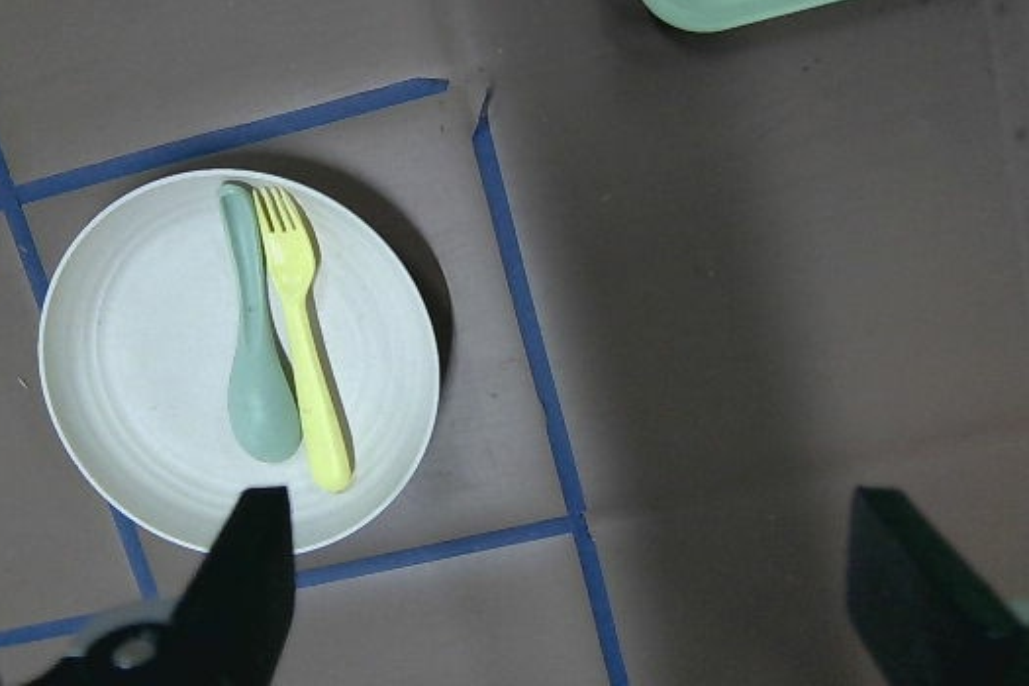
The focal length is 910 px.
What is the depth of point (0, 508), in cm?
49.1
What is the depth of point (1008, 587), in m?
0.47
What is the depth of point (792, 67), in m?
0.42
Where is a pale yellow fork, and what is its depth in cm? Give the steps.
Position in the image: (304, 357)
Endpoints: (279, 187), (336, 493)
Span in pixels = sqrt((336 - 279)^2 + (493 - 187)^2) = 311 px
Real span ≈ 16.0 cm
Depth = focal length * real span / span in pixels = 910 * 16.0 / 311 = 46.8 cm
